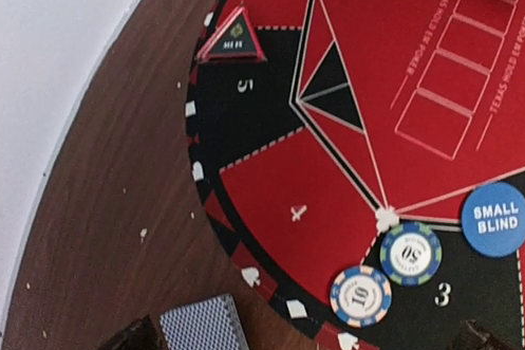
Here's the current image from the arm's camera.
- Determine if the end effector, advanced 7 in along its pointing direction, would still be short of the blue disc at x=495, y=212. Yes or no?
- No.
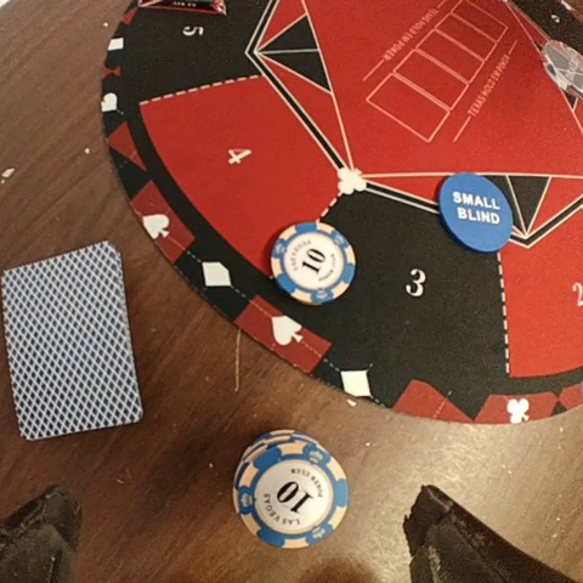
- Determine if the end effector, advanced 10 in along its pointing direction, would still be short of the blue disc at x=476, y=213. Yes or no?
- No.
